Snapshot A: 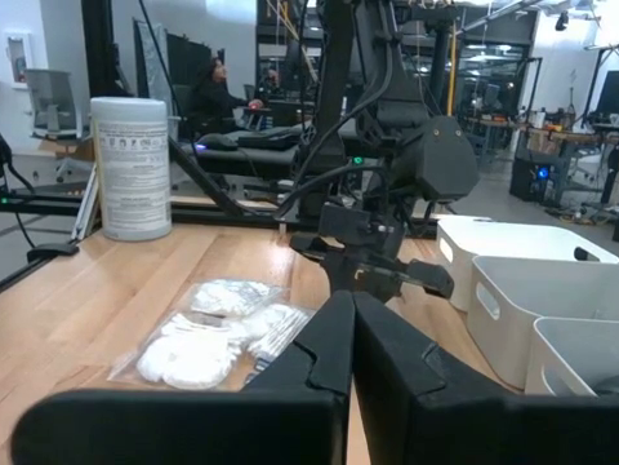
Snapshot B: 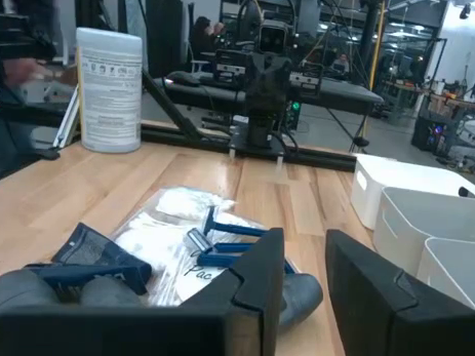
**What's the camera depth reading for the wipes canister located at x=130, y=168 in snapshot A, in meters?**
0.61 meters

